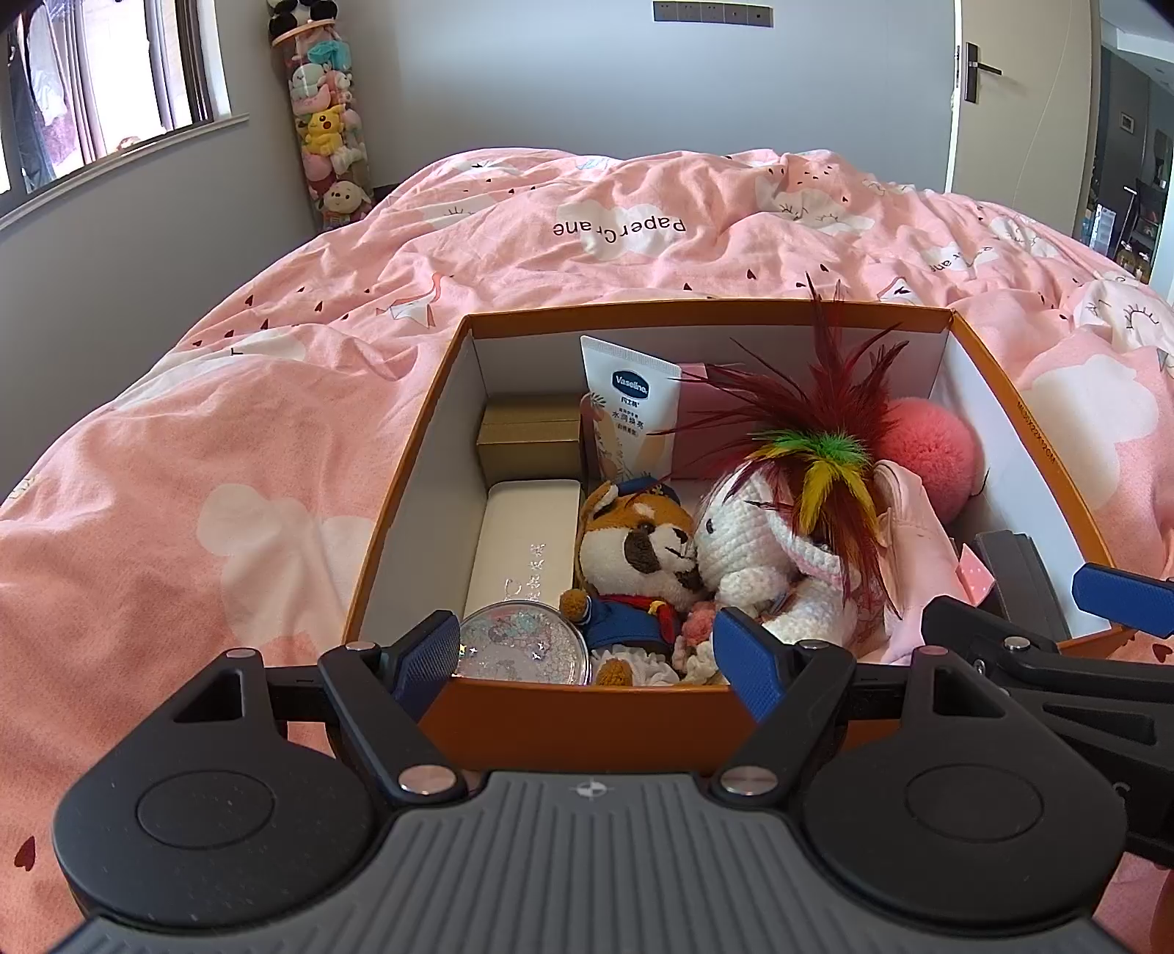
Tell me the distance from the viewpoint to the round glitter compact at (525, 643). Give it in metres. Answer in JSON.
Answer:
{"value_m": 0.238}
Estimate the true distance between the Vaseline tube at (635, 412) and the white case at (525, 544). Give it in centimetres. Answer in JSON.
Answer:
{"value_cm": 9.1}
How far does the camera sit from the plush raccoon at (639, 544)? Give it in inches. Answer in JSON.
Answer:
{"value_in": 9.7}
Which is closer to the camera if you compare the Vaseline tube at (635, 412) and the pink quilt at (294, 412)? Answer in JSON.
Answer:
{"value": "Vaseline tube"}
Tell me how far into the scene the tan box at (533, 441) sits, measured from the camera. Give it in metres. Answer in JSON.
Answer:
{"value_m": 0.305}
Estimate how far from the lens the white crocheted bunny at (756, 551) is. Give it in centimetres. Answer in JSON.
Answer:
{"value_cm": 21.6}
